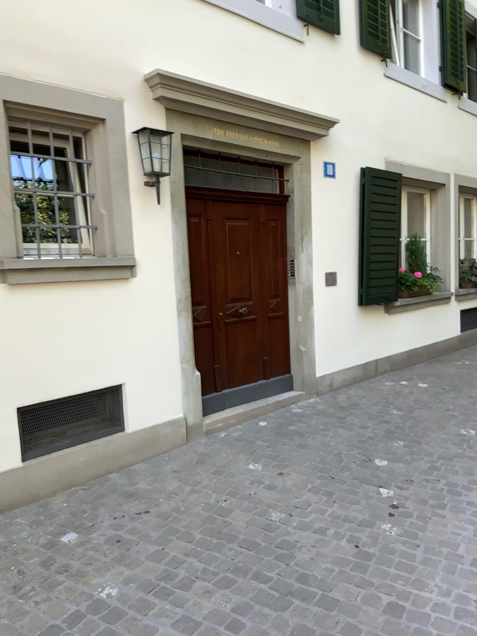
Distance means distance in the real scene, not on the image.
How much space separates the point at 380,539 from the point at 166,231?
8.55ft

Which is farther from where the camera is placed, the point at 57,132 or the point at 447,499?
the point at 57,132

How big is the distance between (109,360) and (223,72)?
257 centimetres

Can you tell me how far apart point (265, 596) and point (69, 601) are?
2.87ft

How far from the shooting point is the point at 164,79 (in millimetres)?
3887

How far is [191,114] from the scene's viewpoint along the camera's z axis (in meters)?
4.24

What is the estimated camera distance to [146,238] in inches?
157

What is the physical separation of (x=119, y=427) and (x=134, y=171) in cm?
188

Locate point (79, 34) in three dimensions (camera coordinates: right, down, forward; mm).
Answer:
(-1058, -1861, 3516)

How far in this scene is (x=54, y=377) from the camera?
3.45 metres

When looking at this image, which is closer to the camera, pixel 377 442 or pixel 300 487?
pixel 300 487

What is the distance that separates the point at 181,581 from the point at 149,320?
78.6 inches

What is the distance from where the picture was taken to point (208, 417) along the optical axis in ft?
15.2

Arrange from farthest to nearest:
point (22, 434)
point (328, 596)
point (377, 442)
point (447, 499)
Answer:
point (377, 442) → point (22, 434) → point (447, 499) → point (328, 596)

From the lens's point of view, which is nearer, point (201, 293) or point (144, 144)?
point (144, 144)

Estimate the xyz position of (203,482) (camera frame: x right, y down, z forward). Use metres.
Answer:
(-0.24, 1.10, 3.53)

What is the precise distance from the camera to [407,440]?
4184 mm

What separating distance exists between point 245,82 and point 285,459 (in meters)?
3.15

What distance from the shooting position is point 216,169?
4645 millimetres

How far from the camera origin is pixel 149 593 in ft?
7.86

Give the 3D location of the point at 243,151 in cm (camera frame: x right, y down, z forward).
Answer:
(4, -146, 470)

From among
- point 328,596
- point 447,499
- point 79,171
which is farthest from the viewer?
point 79,171

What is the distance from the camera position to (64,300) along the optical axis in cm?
352
